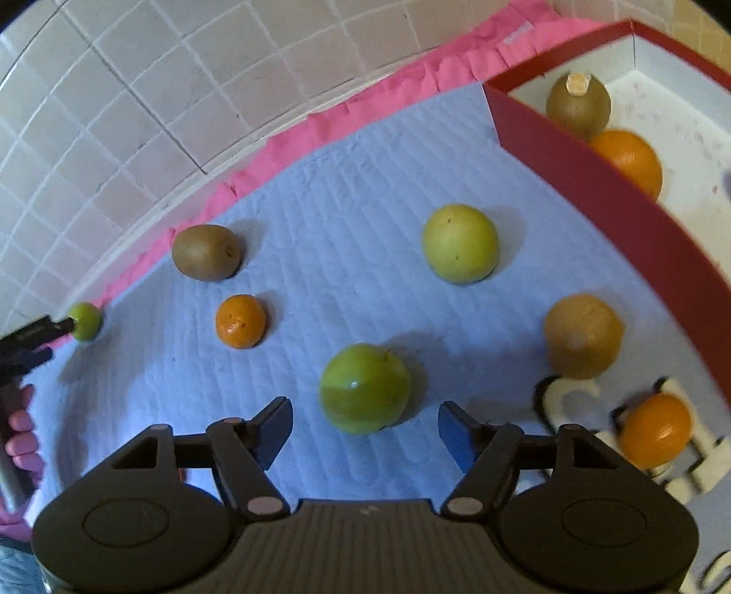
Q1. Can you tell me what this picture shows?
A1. A black two-fingered gripper reaches over a blue cloth with a pink ruffled edge, where green, brown and orange fruits are scattered beside a red-sided box with a white interior.

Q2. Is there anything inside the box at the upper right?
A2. Yes, there is.

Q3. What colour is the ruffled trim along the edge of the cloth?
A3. Pink

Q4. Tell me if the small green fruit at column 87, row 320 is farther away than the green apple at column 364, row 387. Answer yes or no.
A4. Yes

